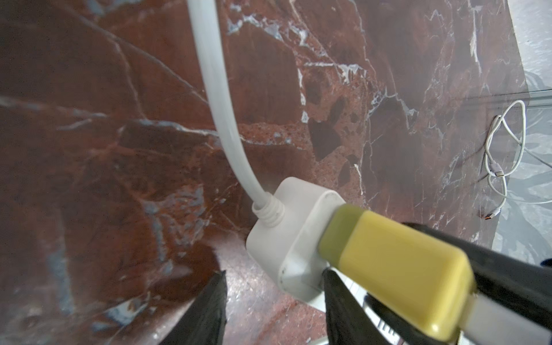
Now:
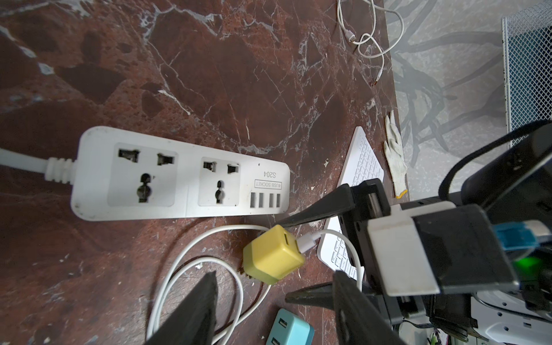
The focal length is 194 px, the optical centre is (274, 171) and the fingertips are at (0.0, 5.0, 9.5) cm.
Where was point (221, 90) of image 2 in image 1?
[389, 180]
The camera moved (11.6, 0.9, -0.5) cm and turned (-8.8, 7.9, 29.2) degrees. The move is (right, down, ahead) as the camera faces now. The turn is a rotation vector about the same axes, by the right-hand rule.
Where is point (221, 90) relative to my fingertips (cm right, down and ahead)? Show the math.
Match in image 1: (389, 180)
Lens distortion: small
Without the rotation = (389, 180) rotated by (8.8, -7.9, -29.2) degrees = (342, 103)
Shift in x = 342 - 221 = 121 px
Pixels from centre = 342 - 274 = 68 px
Depth = (focal length * move right - pixels from centre * move ahead) / shift = (194 * 11.6 - 68 * (-0.5)) / 121 = (2250.4 - (-34)) / 121 = 2284.4 / 121 = 18.9 cm
Right of the camera ≈ -5.2 cm
Down from the camera ≈ -7.4 cm
Offset = (right, down, depth) - fingertips = (-5.2, -7.4, 18.9) - (0.0, 5.0, 9.5) = (-5.2, -12.4, 9.4) cm
Between the fingers? no
